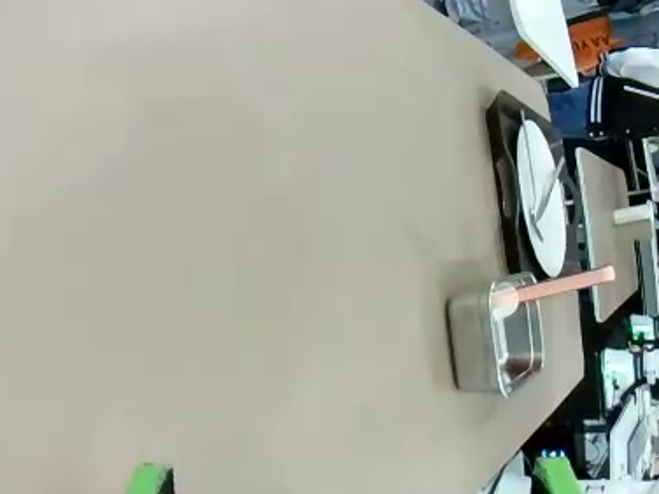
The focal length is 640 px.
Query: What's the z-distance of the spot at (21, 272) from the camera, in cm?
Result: Roughly 28.2 cm
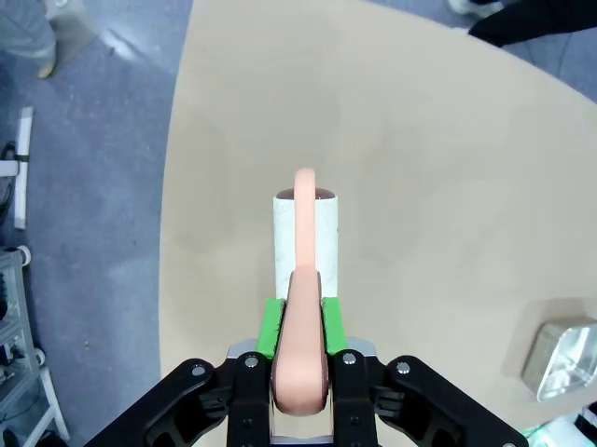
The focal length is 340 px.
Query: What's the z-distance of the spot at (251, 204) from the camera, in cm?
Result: Roughly 32.8 cm
